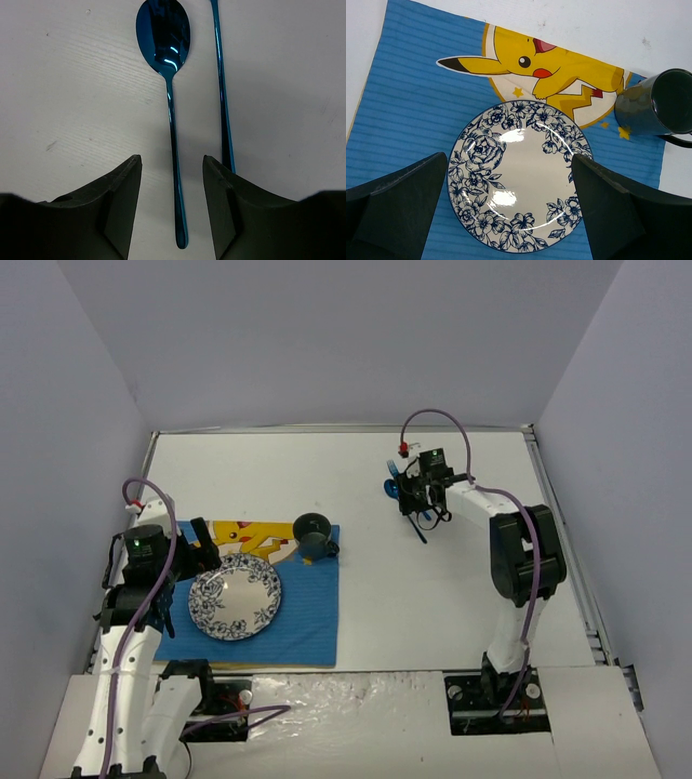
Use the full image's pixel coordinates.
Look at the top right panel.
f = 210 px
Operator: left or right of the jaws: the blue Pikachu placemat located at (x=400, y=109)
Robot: left
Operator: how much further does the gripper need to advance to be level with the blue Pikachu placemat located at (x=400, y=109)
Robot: approx. 128 millimetres
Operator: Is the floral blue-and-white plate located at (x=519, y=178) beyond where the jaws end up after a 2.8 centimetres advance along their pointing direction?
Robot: yes
